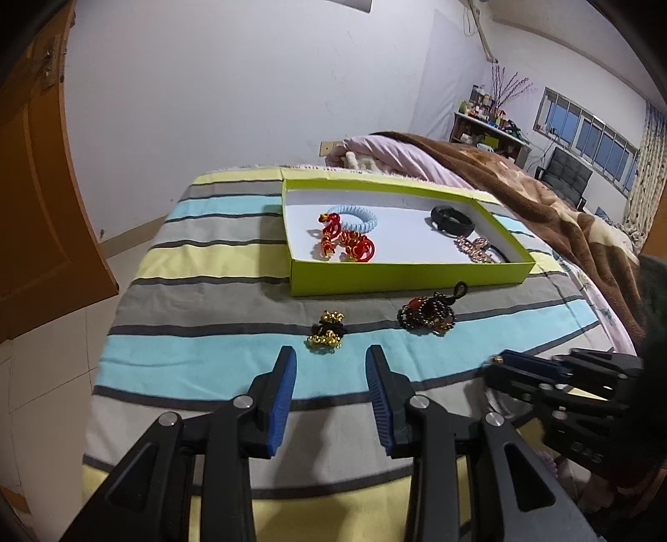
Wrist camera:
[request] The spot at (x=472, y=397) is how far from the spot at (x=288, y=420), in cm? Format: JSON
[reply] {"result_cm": 12}
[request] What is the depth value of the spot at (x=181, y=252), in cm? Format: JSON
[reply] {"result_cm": 21}
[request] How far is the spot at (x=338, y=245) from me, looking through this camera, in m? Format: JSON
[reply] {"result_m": 0.24}
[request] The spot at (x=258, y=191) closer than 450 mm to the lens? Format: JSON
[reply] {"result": true}
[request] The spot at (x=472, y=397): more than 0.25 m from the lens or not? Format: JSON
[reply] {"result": false}
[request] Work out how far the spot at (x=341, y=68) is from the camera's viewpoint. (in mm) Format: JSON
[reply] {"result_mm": 1000}
